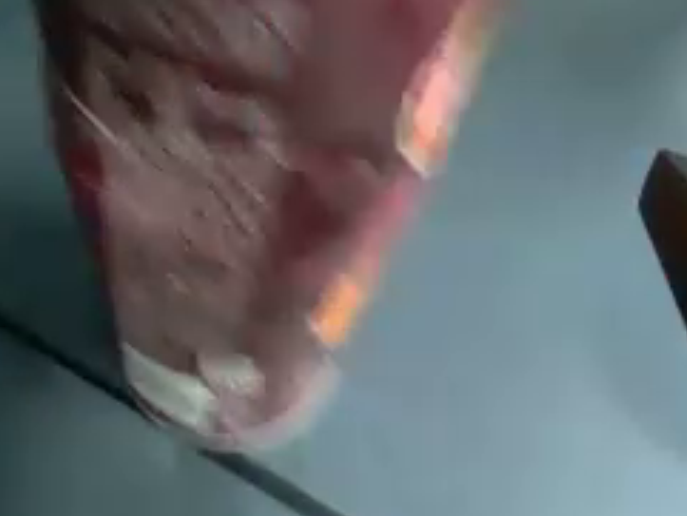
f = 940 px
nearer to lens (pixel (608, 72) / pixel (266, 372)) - Pixel (266, 372).
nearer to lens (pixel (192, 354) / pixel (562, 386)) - Pixel (192, 354).
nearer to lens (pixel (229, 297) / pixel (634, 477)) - Pixel (229, 297).
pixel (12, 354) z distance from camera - 274 millimetres.
